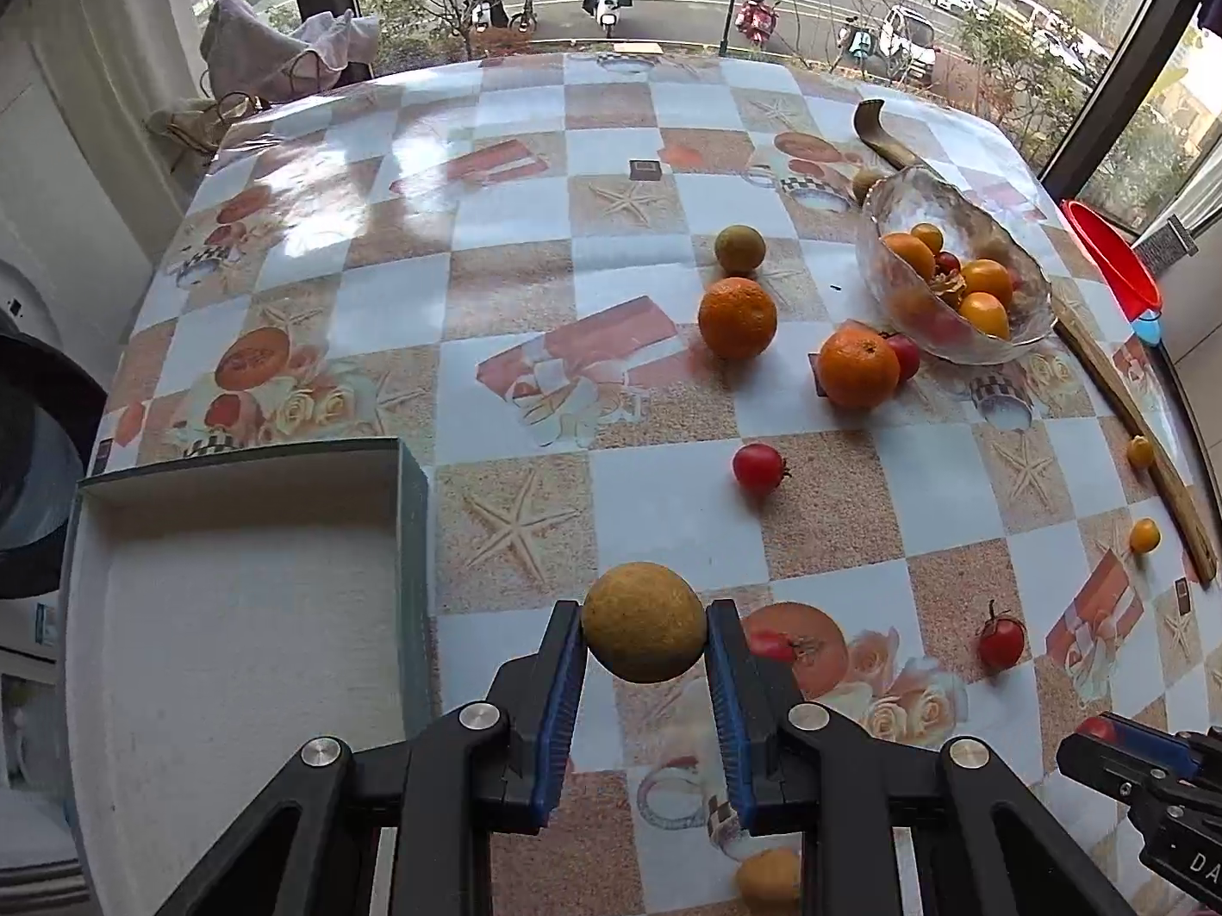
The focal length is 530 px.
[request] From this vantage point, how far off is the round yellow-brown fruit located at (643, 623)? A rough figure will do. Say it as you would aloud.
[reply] Four inches.
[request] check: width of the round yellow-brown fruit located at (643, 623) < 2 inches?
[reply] Yes.
